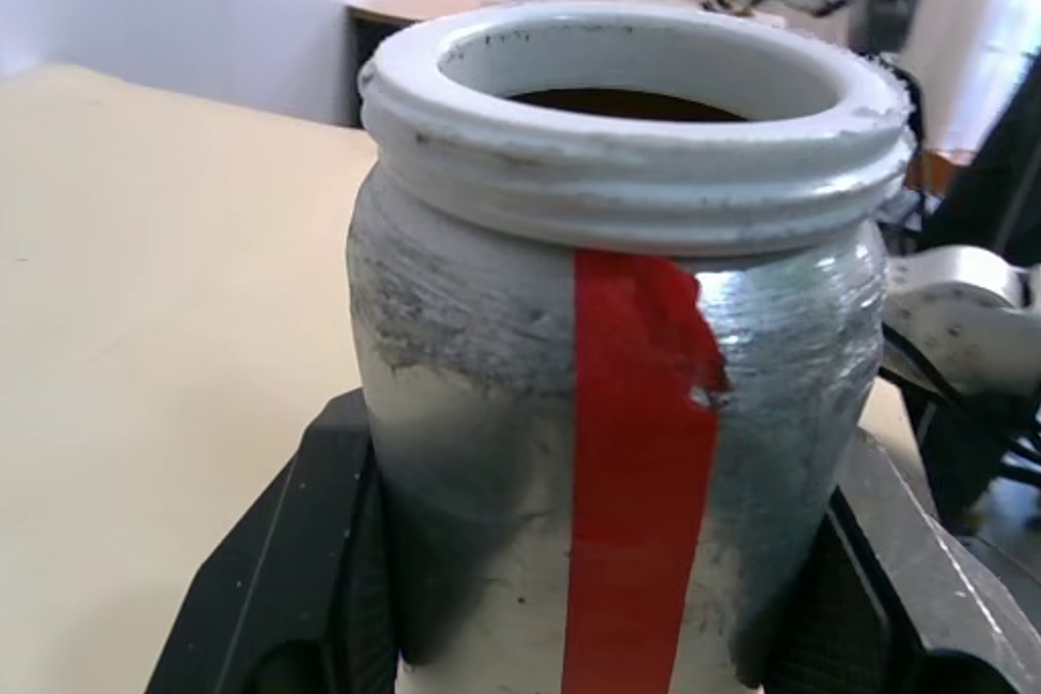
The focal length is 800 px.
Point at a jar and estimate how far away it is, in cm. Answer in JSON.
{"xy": [618, 280], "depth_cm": 5.4}
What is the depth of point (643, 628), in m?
0.065
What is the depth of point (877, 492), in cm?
7.0
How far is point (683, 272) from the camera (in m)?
0.055
